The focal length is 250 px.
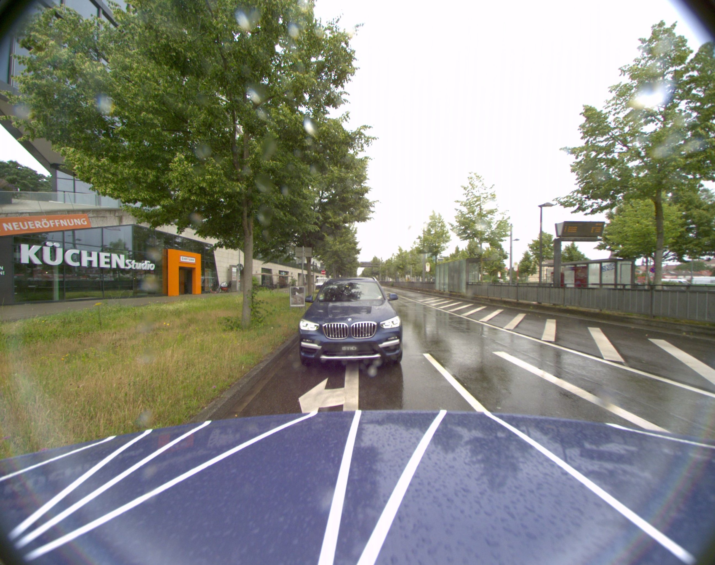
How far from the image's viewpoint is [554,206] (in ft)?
36.3

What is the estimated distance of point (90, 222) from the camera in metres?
15.3

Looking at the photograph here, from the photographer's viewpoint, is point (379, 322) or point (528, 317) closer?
point (379, 322)

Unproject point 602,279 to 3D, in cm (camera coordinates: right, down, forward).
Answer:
(2045, -53, 2104)

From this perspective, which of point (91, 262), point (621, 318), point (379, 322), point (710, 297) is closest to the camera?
point (379, 322)

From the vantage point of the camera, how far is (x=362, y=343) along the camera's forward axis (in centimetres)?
405

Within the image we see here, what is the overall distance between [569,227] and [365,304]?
980cm

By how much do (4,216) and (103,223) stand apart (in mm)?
4394

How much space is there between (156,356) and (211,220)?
13.6ft

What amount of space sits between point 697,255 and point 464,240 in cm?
2443

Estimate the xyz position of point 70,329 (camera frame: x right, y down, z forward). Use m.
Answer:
(-7.92, 1.21, 6.90)

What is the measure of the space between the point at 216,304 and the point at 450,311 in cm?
1232

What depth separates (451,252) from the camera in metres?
76.1

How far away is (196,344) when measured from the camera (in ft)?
17.6

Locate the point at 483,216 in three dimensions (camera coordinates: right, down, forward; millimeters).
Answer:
(8157, -4467, 16392)

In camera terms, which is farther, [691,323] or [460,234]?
[460,234]

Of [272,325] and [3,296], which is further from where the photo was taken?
[3,296]

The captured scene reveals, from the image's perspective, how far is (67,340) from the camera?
5.76 meters

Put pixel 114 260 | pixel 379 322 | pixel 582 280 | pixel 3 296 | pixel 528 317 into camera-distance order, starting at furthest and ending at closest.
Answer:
pixel 582 280 > pixel 114 260 > pixel 3 296 > pixel 528 317 > pixel 379 322

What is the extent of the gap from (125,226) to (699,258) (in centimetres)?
5115

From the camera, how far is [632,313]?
7374mm

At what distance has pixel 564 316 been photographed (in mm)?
9577

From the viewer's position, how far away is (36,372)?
3.95 m
